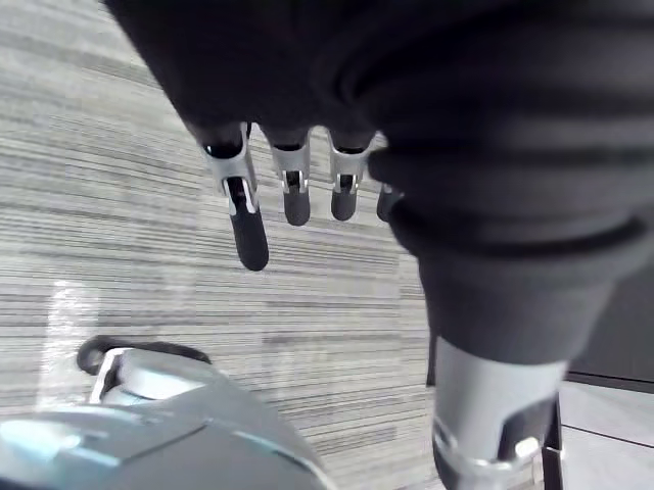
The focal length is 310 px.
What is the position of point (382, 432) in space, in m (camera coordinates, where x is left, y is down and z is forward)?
(-0.103, 0.387, 0.689)

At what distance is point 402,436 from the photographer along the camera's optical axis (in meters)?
0.713

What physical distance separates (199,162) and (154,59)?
54.9 centimetres

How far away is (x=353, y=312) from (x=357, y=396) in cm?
17.7

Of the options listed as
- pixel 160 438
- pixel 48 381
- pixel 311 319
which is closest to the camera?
pixel 160 438

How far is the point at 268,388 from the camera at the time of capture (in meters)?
0.579

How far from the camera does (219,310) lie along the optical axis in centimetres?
55.2

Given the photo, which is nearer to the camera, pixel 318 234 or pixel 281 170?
pixel 281 170

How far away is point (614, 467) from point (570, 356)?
1.137m

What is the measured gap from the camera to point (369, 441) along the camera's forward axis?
2.202 ft

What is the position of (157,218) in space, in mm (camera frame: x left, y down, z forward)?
(303, -65, 529)

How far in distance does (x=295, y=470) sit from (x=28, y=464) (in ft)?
0.348

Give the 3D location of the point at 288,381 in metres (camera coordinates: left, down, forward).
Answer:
(0.091, 0.239, 0.599)

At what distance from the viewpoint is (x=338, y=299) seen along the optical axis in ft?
2.199

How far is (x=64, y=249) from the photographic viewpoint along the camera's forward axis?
0.464 m

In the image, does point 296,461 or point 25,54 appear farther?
point 25,54

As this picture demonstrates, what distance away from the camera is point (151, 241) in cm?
51.9

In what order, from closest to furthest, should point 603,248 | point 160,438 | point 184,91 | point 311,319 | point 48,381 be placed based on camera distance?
point 603,248
point 184,91
point 160,438
point 48,381
point 311,319

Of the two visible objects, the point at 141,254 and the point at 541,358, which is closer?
the point at 541,358

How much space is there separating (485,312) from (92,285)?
1.886 feet

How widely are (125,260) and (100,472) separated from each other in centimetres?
47.1

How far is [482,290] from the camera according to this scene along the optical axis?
0.206 ft

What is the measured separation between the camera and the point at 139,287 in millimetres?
502
